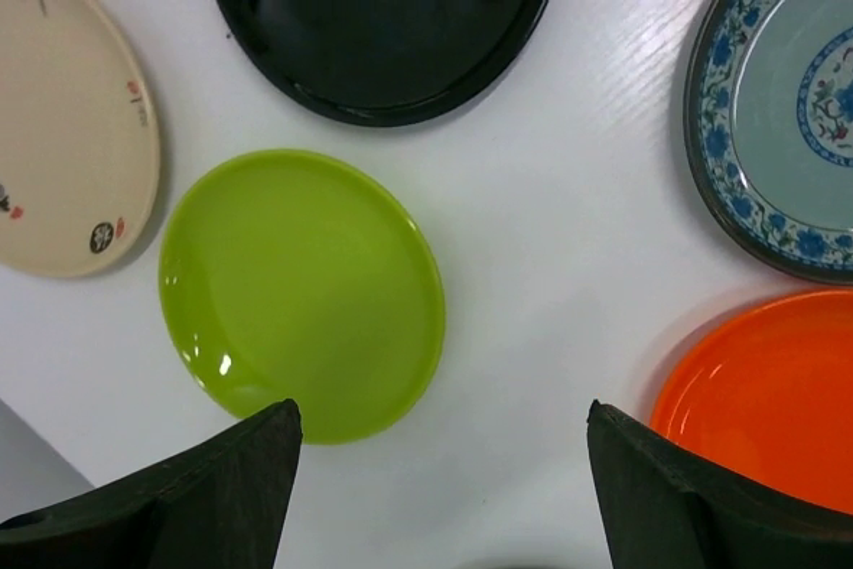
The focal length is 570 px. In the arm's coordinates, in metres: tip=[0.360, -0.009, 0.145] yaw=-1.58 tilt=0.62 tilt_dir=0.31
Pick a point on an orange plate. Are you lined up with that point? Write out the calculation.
Orange plate: at (800, 396)
Where the gripper would land if lowered vertically: (512, 307)
Gap right in the image ≈ 0.135 m
Gap up in the image ≈ -0.037 m
Image right, in the arm's axes = (cos(yaw), sin(yaw)) = (cos(-1.58), sin(-1.58)) = (-0.009, -1.000)
Image up, in the arm's axes = (-sin(yaw), cos(yaw)) = (1.000, -0.009)
Move = gap right × image right + gap up × image up = 0.135 × (-0.009, -1.000) + (-0.037) × (1.000, -0.009) = (-0.038, -0.135) m
New position = tip + move = (0.360, -0.009) + (-0.038, -0.135) = (0.322, -0.144) m
Distance to move = √((-0.038)² + (-0.135)²) = 0.140 m
Lined up (within 0.02 m)? 0.140 ≥ 0.02, so no
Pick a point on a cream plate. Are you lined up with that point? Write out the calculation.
Cream plate: at (78, 123)
Where the gripper would land if lowered vertically: (512, 307)
Gap right in the image ≈ -0.220 m
Gap up in the image ≈ 0.090 m
Image right, in the arm's axes = (cos(yaw), sin(yaw)) = (cos(-1.58), sin(-1.58)) = (-0.009, -1.000)
Image up, in the arm's axes = (-sin(yaw), cos(yaw)) = (1.000, -0.009)
Move = gap right × image right + gap up × image up = -0.220 × (-0.009, -1.000) + 0.090 × (1.000, -0.009) = (0.092, 0.219) m
New position = tip + move = (0.360, -0.009) + (0.092, 0.219) = (0.452, 0.210) m
Distance to move = √(0.092² + 0.219²) = 0.238 m
Lined up (within 0.02 m)? 0.238 ≥ 0.02, so no
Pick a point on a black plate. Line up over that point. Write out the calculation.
Black plate: at (377, 64)
Where the gripper would land if lowered vertically: (512, 307)
Gap right in the image ≈ -0.058 m
Gap up in the image ≈ 0.109 m
Image right, in the arm's axes = (cos(yaw), sin(yaw)) = (cos(-1.58), sin(-1.58)) = (-0.009, -1.000)
Image up, in the arm's axes = (-sin(yaw), cos(yaw)) = (1.000, -0.009)
Move = gap right × image right + gap up × image up = -0.058 × (-0.009, -1.000) + 0.109 × (1.000, -0.009) = (0.110, 0.057) m
New position = tip + move = (0.360, -0.009) + (0.110, 0.057) = (0.470, 0.048) m
Distance to move = √(0.110² + 0.057²) = 0.124 m
Already lined up (within 0.02 m)? 0.124 ≥ 0.02, so no
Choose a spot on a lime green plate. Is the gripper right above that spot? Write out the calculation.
Lime green plate: at (303, 289)
Where the gripper would land if lowered vertically: (512, 307)
Gap right in the image ≈ -0.107 m
Gap up in the image ≈ 0.008 m
Image right, in the arm's axes = (cos(yaw), sin(yaw)) = (cos(-1.58), sin(-1.58)) = (-0.009, -1.000)
Image up, in the arm's axes = (-sin(yaw), cos(yaw)) = (1.000, -0.009)
Move = gap right × image right + gap up × image up = -0.107 × (-0.009, -1.000) + 0.008 × (1.000, -0.009) = (0.009, 0.107) m
New position = tip + move = (0.360, -0.009) + (0.009, 0.107) = (0.369, 0.098) m
Distance to move = √(0.009² + 0.107²) = 0.107 m
Lined up (within 0.02 m)? 0.107 ≥ 0.02, so no
